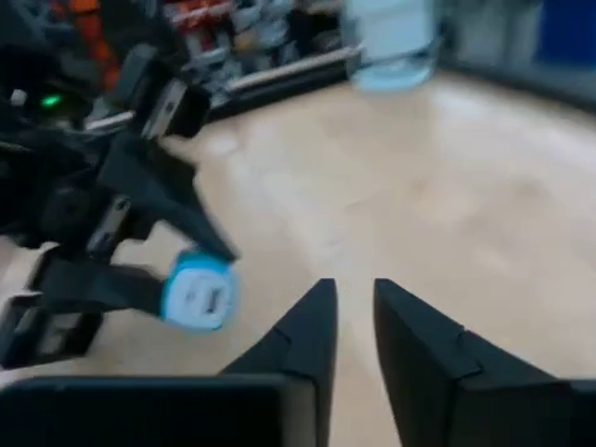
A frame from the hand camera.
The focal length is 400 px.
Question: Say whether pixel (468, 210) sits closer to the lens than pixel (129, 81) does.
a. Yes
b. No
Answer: b

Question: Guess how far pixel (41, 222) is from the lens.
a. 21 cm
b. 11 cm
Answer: a

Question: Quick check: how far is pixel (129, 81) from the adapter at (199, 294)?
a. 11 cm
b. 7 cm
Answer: a

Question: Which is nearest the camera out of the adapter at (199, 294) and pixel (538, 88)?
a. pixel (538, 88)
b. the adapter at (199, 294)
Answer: b

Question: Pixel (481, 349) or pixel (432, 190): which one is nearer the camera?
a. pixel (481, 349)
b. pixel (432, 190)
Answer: a

